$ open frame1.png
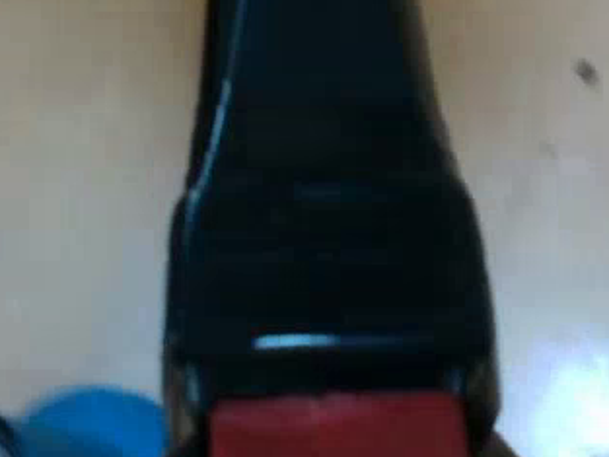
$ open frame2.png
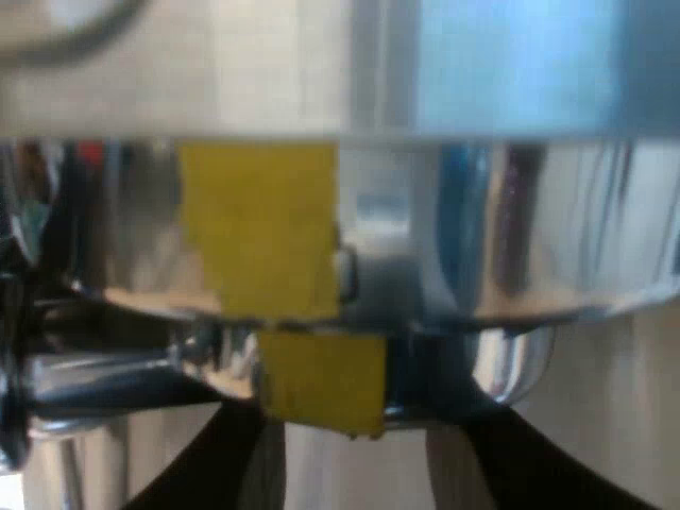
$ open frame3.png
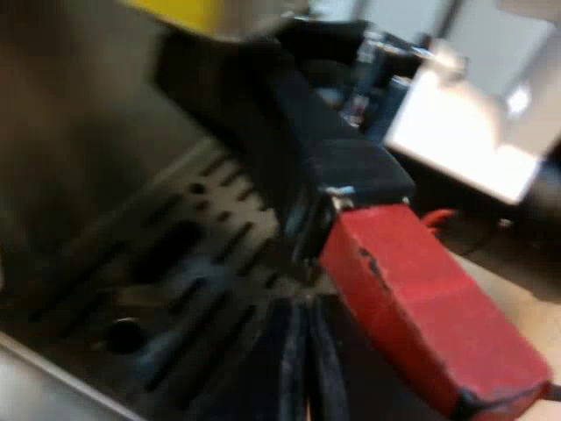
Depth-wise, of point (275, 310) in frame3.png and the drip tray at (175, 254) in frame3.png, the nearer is point (275, 310) in frame3.png.
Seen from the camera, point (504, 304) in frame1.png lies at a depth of 24.1 centimeters.
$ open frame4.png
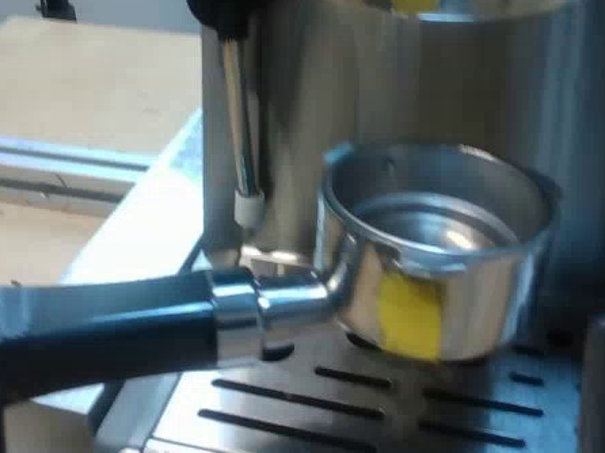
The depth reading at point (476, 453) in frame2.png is 8.1 centimeters.
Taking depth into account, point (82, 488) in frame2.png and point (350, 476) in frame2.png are 7.1 centimeters apart.
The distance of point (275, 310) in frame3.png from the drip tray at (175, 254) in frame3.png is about 18.5 centimeters.
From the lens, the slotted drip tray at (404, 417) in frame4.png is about 30.1 centimeters away.
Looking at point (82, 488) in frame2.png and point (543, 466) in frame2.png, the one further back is point (82, 488) in frame2.png.
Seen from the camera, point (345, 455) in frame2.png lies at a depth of 16.9 centimeters.
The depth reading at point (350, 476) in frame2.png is 17.0 centimeters.
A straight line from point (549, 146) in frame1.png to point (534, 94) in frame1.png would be 1.3 centimeters long.
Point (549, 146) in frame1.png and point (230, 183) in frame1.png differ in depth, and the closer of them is point (230, 183) in frame1.png.
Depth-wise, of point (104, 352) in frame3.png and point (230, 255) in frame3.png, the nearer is point (104, 352) in frame3.png.
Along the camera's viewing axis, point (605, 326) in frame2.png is 16.0 centimeters out.
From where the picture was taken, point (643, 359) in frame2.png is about 16.1 centimeters away.
